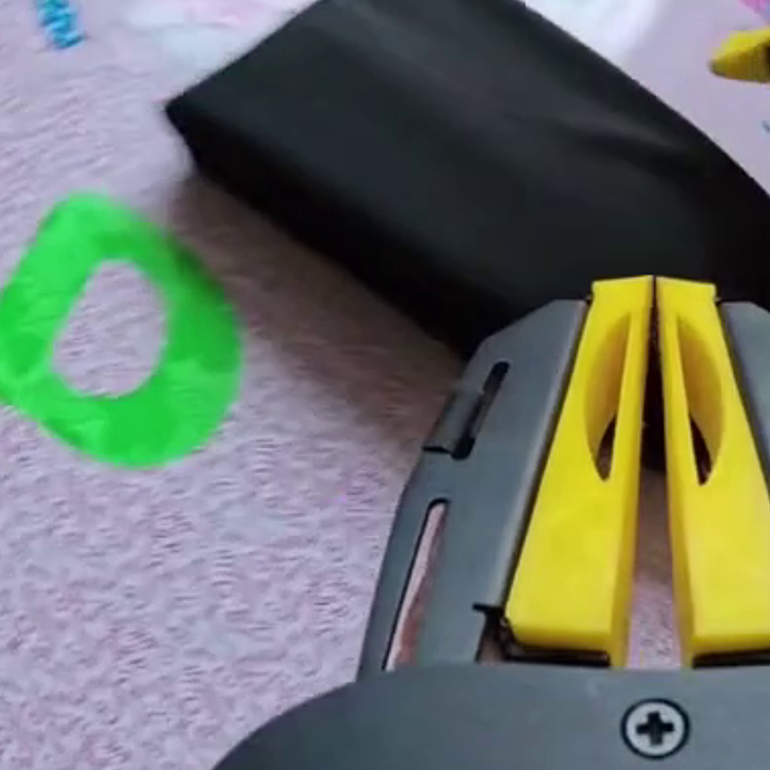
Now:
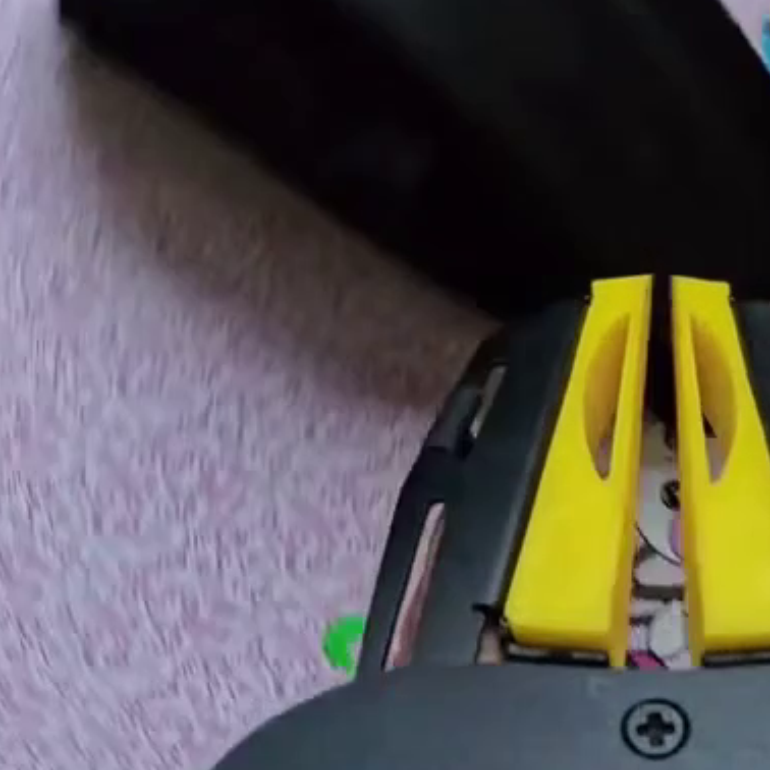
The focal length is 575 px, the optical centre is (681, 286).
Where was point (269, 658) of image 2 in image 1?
hidden
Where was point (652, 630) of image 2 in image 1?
out of view
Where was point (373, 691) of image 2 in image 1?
on the gripper
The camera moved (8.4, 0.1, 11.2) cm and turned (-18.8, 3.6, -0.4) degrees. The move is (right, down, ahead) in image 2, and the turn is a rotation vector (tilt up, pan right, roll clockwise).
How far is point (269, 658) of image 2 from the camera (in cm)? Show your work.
Match in image 1: hidden, so can't triangulate
Estimated depth ≈ 12.2 cm
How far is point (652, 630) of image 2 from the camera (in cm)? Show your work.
Match in image 1: out of view, so can't triangulate
Estimated depth ≈ 21.6 cm
